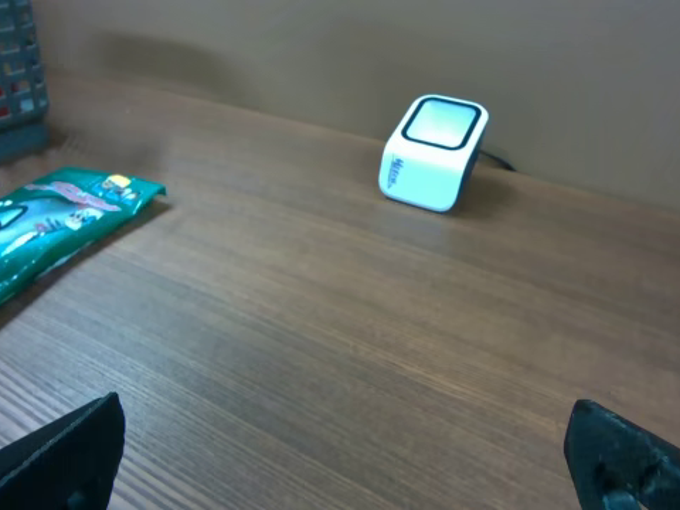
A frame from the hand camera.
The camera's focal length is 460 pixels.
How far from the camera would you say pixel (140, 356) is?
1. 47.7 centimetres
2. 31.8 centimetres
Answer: 2. 31.8 centimetres
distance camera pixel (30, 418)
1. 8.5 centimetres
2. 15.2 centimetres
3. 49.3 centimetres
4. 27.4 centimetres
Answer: 4. 27.4 centimetres
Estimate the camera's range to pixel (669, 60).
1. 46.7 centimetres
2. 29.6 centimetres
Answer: 1. 46.7 centimetres
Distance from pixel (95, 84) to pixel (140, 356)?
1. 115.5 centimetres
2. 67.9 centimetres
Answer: 2. 67.9 centimetres
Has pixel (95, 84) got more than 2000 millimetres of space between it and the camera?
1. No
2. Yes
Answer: 1. No
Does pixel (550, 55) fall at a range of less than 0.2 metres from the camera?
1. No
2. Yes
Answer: 1. No
